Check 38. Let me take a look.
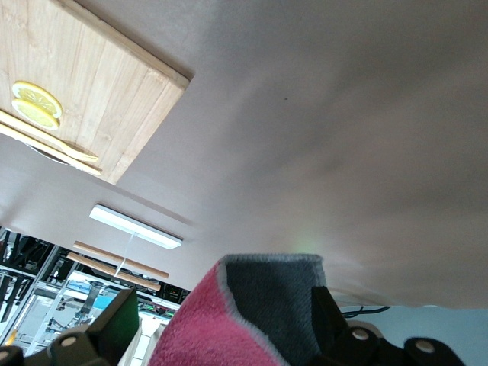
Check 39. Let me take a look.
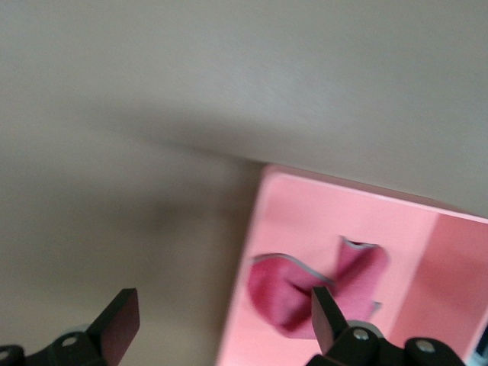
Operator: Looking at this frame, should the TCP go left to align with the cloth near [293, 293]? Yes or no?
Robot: No.
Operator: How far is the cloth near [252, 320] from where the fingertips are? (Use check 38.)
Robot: Close to 6.9 centimetres.
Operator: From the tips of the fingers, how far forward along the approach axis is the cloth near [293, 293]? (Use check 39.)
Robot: Something like 17.2 centimetres.
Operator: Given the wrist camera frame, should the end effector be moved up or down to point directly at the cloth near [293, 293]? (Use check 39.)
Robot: The gripper should go down.
